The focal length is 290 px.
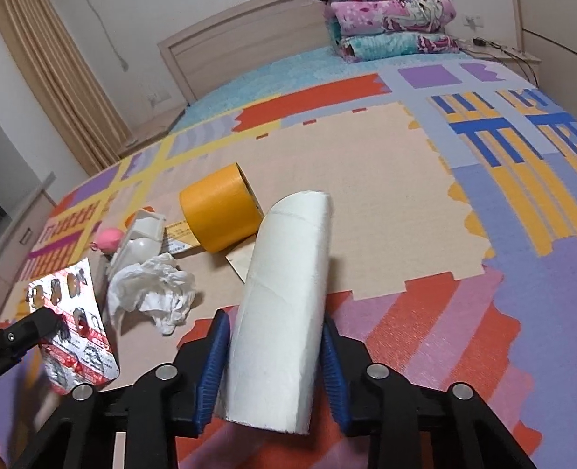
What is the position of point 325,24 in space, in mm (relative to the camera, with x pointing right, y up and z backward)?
(238, 1294, -1404)

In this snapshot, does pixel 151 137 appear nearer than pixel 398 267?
No

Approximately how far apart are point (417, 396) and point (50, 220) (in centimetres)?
59.8

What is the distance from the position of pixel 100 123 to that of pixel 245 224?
2.026 metres

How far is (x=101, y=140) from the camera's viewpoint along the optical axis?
153.4 centimetres

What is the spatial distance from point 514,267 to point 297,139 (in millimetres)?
205

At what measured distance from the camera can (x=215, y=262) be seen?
0.618ft

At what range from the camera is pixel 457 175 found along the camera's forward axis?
168 mm

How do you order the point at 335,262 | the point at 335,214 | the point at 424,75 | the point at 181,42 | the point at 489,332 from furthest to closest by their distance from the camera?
1. the point at 181,42
2. the point at 424,75
3. the point at 335,214
4. the point at 335,262
5. the point at 489,332

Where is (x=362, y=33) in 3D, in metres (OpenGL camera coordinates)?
(0.361, 0.963, -1.091)

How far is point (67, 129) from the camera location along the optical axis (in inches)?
50.32

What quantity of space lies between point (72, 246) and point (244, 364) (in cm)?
34.0

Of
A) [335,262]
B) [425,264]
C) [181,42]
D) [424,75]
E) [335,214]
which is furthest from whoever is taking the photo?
[181,42]

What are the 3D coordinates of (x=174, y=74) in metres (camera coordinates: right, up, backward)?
(-0.764, 1.113, -1.640)

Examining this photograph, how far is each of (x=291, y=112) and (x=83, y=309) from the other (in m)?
0.276

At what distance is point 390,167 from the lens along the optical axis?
19.3 centimetres

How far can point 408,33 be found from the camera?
40.74 inches

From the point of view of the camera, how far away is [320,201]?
129mm

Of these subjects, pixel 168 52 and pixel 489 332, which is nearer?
pixel 489 332

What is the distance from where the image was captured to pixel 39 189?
1160mm

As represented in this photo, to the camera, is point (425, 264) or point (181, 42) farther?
point (181, 42)

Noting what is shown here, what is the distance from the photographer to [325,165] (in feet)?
0.712

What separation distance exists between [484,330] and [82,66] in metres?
2.263
